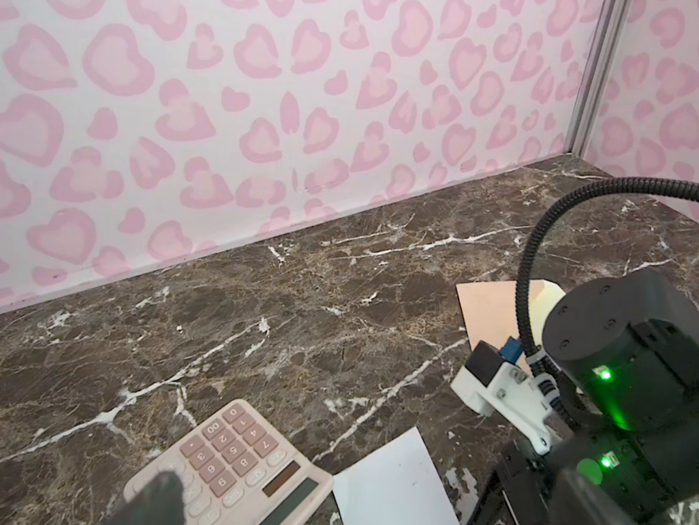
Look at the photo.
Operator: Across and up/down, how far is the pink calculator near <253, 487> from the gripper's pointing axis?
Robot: left 0.087 m, down 0.246 m
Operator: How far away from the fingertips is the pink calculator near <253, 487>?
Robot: ~0.319 m
